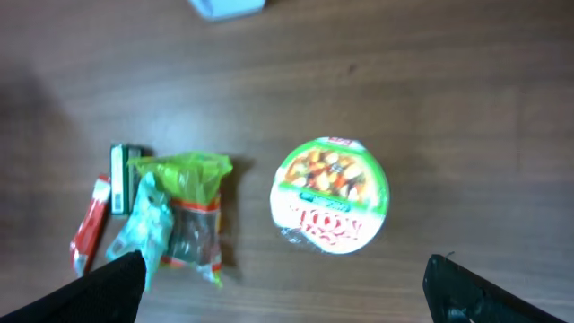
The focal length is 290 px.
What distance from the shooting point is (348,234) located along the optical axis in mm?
233

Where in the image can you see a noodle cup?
(330, 193)

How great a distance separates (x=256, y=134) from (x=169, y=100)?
0.135 m

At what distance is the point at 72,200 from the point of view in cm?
43.1

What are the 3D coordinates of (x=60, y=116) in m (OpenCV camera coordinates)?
(-0.344, -0.068, 0.443)

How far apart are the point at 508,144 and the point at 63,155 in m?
0.588

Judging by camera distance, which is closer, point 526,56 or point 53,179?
point 526,56

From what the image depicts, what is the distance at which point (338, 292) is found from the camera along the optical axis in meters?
0.338

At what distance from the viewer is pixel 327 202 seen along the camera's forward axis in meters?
0.237

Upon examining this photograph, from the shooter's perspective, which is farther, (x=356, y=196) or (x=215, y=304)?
(x=215, y=304)

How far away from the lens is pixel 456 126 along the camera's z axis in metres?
0.315

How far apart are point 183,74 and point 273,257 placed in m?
0.268

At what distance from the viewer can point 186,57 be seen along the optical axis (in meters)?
0.394

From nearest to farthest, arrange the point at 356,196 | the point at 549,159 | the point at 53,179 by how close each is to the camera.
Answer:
the point at 356,196 < the point at 549,159 < the point at 53,179

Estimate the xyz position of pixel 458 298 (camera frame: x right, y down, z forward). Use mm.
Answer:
(46, 36, 76)

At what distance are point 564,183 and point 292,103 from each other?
0.968 ft

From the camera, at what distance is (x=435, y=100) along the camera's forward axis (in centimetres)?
32.1

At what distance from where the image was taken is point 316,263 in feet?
1.132
